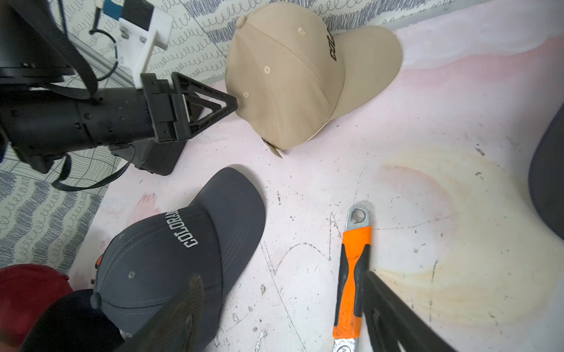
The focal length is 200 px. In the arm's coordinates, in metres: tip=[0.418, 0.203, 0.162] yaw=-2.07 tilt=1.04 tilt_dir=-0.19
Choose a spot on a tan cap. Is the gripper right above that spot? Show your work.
Tan cap: pixel (300, 77)
Where the gripper would land: (340, 286)
Gap right in the picture ≈ 0.000 m
Gap up in the picture ≈ 0.199 m
Picture right, in the arm's axes = (cos(yaw), sin(yaw)) = (cos(-2.07), sin(-2.07)) = (-0.479, -0.878)
Picture up, in the arm's axes = (-sin(yaw), cos(yaw)) = (0.878, -0.479)
Move = gap right * picture right + gap up * picture up = 0.000 * (-0.479, -0.878) + 0.199 * (0.878, -0.479) = (0.175, -0.095) m
Goal = tip + move = (0.418, 0.203) + (0.175, -0.095) = (0.593, 0.108) m
Distance to move = sqrt(0.175^2 + (-0.095)^2) = 0.199 m
Lined up (within 0.02 m)? 0.199 >= 0.02, so no
